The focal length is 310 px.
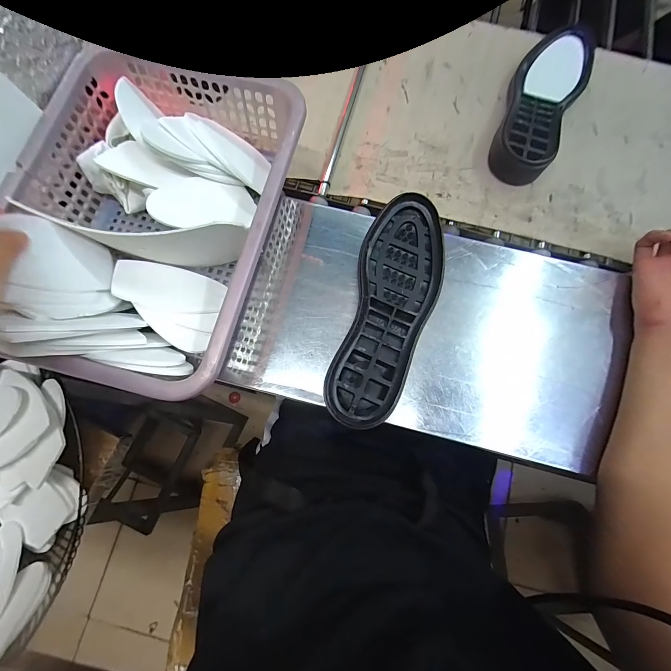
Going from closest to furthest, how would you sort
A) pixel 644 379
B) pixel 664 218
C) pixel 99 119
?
pixel 644 379, pixel 99 119, pixel 664 218

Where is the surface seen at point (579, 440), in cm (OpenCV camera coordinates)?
(24.6, 10.6, 31.1)

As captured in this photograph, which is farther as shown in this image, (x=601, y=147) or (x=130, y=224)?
(x=601, y=147)

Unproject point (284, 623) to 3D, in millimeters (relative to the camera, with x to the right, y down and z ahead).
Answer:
(-36, 206, 220)

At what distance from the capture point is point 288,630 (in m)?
0.213

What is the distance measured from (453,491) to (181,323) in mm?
362

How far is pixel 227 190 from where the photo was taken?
1.109 feet

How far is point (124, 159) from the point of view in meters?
0.313

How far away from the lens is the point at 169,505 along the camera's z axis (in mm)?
715

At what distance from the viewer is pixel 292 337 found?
336 mm

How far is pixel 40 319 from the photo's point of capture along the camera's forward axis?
8.99 inches

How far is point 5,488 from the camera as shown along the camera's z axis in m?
0.349

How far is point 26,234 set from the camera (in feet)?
0.776

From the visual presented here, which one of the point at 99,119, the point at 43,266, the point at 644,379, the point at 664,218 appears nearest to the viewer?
the point at 43,266

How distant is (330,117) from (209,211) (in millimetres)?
247

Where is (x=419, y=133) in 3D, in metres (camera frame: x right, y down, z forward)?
(0.114, -0.277, 0.421)

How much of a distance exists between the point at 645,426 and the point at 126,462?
1249 mm

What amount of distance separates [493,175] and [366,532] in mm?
452

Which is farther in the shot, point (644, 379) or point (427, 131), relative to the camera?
point (427, 131)

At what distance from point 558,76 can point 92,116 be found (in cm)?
58.2

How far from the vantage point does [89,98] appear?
0.319 metres

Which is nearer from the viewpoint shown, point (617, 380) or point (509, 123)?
point (617, 380)

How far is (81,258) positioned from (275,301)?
6.97 inches
